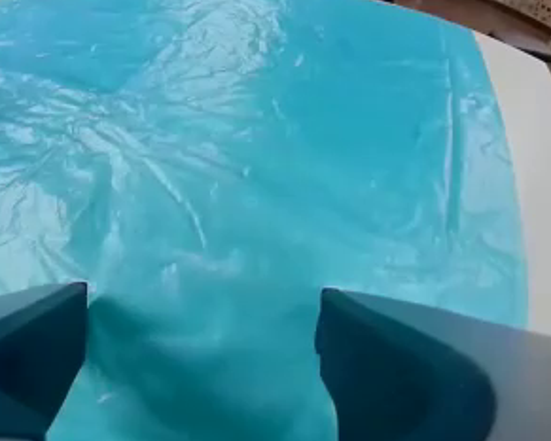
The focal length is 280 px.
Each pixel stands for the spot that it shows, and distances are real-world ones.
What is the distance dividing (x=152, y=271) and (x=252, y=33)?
0.198 m

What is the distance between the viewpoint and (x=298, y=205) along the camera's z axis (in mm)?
133

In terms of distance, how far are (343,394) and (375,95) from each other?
0.532 ft

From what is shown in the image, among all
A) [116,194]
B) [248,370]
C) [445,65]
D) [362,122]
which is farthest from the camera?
[445,65]

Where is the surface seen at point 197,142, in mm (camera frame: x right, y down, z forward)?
(-41, -41, 144)

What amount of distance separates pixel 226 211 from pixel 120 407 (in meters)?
0.090

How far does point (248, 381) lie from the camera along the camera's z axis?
3.94 inches

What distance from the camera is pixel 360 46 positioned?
0.200m

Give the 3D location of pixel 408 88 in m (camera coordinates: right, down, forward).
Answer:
(0.094, -0.085, 0.179)

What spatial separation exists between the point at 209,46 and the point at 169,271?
0.171 metres

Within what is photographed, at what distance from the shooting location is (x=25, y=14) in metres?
0.210

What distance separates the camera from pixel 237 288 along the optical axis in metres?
0.114

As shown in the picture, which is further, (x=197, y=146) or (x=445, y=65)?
(x=445, y=65)

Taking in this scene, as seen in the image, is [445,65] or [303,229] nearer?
[303,229]

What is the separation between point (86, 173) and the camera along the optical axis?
128 millimetres

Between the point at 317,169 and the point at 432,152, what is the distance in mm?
70

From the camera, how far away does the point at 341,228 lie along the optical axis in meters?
0.130

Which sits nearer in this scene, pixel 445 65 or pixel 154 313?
pixel 154 313

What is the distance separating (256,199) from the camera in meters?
0.132

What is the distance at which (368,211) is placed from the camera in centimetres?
13.5

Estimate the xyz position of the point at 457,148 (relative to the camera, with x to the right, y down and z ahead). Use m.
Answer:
(0.108, -0.036, 0.158)

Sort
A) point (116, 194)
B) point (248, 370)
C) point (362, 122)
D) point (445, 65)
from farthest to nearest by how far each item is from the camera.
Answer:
point (445, 65)
point (362, 122)
point (116, 194)
point (248, 370)

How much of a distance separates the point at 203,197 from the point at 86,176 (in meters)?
0.066
